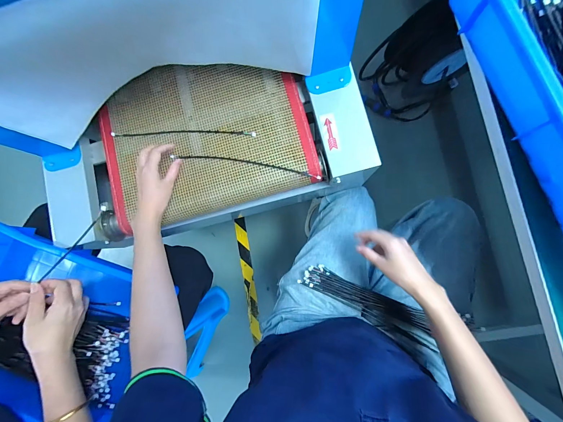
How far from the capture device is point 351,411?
0.258 metres

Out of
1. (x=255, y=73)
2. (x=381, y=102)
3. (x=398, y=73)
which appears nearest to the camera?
(x=255, y=73)

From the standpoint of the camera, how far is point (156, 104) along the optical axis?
1.718 feet

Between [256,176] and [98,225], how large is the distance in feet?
0.999

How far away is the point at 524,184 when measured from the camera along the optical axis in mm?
308

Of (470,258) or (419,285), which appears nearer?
(419,285)

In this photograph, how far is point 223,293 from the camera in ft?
3.357

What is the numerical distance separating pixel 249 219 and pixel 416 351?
731mm

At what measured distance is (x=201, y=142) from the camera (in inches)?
19.63

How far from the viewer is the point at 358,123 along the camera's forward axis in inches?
17.81

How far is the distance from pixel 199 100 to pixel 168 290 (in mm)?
354

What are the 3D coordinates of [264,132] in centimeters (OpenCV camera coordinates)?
(-3.2, -14.4, 48.7)

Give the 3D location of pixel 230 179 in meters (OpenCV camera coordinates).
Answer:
(-0.096, -0.060, 0.496)

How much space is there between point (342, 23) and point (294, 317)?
486 mm

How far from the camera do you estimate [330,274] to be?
0.522 meters

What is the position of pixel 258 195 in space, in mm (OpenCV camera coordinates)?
(-44, -29, 498)

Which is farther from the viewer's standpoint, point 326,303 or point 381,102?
point 381,102

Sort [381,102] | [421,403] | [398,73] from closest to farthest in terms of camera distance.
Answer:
[421,403]
[398,73]
[381,102]

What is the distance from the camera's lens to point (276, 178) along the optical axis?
0.486 meters

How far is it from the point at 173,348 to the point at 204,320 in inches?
25.44

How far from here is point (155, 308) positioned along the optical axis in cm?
36.3

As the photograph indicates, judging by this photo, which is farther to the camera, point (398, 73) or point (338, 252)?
point (398, 73)

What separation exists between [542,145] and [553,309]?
0.181 metres
